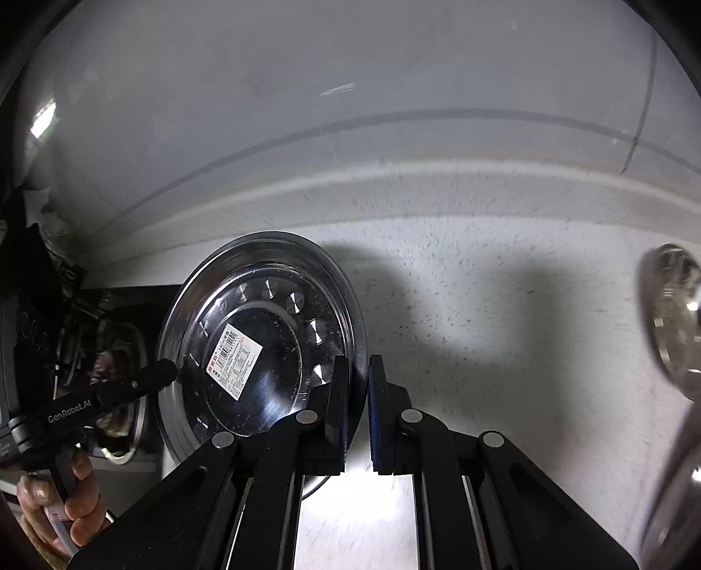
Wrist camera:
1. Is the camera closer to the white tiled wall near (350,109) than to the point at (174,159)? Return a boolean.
True
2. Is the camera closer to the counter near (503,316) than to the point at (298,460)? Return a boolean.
False
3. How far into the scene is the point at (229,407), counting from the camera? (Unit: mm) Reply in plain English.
In camera coordinates, the point at (229,407) has a depth of 142 millimetres.
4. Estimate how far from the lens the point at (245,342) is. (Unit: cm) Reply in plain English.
Looking through the camera, the point at (245,342) is about 15 centimetres away.
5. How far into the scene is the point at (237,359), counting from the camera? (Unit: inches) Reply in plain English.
In camera coordinates, the point at (237,359) has a depth of 6 inches.
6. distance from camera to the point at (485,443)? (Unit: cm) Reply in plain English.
Seen from the camera, the point at (485,443) lies at a depth of 6 centimetres.
